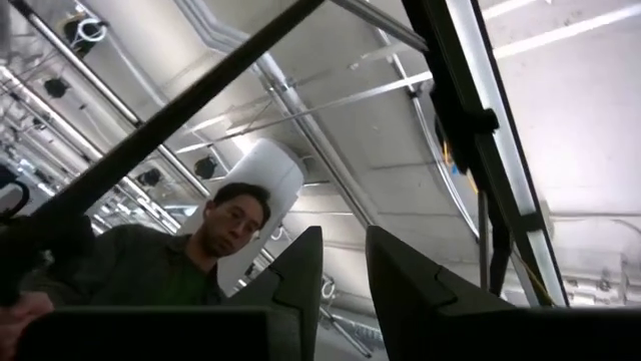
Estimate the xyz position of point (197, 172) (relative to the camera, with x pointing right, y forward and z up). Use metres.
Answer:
(-1.468, 3.932, 0.115)

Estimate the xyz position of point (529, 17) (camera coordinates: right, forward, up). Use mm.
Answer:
(838, 1276, 655)

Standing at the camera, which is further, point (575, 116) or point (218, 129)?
point (218, 129)

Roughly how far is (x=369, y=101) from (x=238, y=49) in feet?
6.685

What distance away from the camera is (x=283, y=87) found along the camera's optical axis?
2.460m

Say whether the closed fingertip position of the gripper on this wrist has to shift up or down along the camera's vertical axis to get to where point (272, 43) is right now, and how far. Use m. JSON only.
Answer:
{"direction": "up", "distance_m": 0.174}

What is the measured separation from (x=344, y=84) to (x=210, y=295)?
5.632 ft

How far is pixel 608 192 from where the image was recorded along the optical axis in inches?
64.99

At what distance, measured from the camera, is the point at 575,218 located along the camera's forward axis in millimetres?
1848

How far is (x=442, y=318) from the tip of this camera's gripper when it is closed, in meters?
0.052

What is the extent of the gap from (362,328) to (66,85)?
556.2 centimetres

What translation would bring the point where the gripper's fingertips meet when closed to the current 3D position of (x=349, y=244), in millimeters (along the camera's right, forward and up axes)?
(347, 3729, -710)

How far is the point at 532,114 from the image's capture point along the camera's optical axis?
1588mm

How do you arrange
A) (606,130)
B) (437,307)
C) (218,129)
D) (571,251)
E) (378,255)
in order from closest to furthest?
(437,307) < (378,255) < (606,130) < (571,251) < (218,129)

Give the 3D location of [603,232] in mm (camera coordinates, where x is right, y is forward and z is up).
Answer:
(1614, 1817, -281)

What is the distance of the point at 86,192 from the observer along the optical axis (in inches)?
9.37

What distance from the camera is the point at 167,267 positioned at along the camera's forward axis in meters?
0.863

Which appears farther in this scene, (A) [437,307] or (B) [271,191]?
(B) [271,191]

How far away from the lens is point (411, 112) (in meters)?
2.156

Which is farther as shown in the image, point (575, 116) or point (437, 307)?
point (575, 116)

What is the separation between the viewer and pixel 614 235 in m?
1.793

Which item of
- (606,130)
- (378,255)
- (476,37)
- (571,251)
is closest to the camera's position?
(378,255)

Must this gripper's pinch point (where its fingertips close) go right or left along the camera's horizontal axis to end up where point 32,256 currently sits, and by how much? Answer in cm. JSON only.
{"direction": "left", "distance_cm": 20.9}

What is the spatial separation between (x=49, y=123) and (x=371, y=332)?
588.1 centimetres

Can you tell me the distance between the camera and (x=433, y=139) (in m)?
2.211

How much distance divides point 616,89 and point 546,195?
2.305ft

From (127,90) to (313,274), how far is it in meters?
4.815
